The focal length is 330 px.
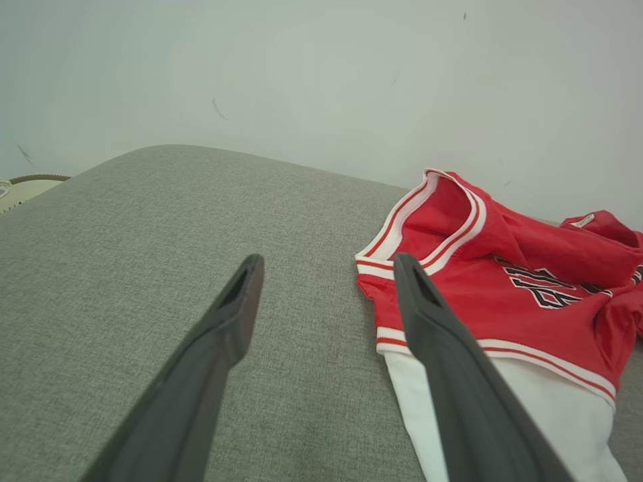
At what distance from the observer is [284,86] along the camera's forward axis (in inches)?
21.70

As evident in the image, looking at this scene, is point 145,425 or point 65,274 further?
point 65,274

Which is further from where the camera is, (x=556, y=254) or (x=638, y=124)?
(x=638, y=124)

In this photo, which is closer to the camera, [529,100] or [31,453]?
[31,453]

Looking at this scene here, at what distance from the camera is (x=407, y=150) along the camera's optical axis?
583 mm

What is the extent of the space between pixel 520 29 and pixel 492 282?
17.57 inches

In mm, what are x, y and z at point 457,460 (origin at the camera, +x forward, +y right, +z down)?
(64, 27, 44)

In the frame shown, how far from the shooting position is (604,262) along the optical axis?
26.1 cm

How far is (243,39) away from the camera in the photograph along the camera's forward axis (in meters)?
0.523

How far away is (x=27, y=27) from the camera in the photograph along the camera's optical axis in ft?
1.778

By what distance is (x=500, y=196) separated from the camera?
60.6 centimetres

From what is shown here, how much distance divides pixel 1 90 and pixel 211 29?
0.462 m

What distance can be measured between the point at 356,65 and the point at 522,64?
0.865 feet

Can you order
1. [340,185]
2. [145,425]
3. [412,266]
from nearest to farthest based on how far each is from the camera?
[145,425]
[412,266]
[340,185]

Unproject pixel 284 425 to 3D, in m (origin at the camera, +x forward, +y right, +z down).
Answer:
(0.168, -0.019, 0.095)

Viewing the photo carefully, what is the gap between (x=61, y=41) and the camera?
549mm

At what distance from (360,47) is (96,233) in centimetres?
46.5

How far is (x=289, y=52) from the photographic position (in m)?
0.525

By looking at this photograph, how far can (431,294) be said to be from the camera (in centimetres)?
8.5

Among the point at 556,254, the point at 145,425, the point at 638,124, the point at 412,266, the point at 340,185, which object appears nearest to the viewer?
the point at 145,425

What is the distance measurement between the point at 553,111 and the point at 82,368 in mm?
688

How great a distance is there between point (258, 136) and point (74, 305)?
46.0cm

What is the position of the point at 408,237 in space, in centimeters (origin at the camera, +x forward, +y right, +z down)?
(30.6, 8.1, -0.3)
